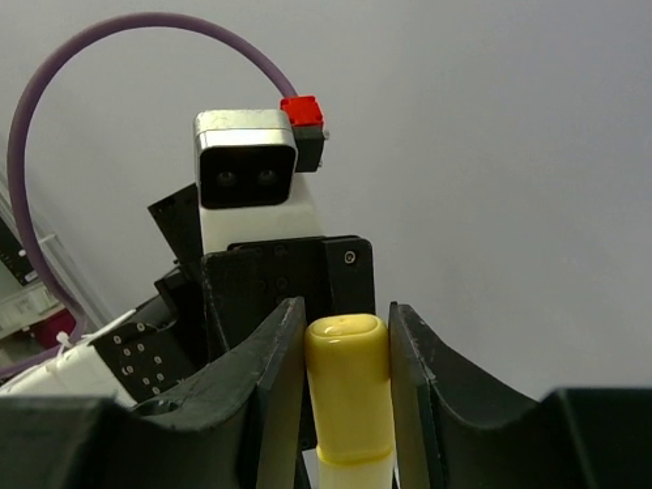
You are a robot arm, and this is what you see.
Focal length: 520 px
Camera-to-spot at (559, 306) range?

about 23.0 inches

Does the camera see the spot at (297, 86) at a greater distance than the spot at (204, 276)? Write 1 for yes and 0 for no.

1

At what distance from the camera does the spot at (452, 405) appear?

about 2.8 inches

dist the spot at (297, 86) to the spot at (111, 69)?

about 8.7 inches

I'd like the distance from the camera to the spot at (111, 69).

about 23.4 inches

Which is further into the scene, the spot at (135, 271) or the spot at (472, 249)?

the spot at (135, 271)

Between the spot at (204, 276) and the spot at (452, 405), how far is it?

about 6.3 inches

how far is the spot at (559, 306) from the spot at (472, 249) in real life

about 4.8 inches

